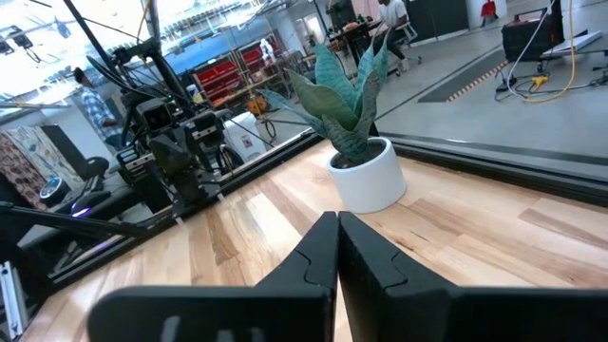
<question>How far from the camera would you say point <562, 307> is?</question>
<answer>0.034m.</answer>
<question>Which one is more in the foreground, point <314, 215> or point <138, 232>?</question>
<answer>Point <314, 215>.</answer>
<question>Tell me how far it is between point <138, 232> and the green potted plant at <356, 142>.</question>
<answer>0.546m.</answer>
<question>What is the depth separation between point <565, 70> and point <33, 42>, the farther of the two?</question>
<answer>0.767m.</answer>
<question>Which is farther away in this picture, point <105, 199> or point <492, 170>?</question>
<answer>Point <105, 199>.</answer>
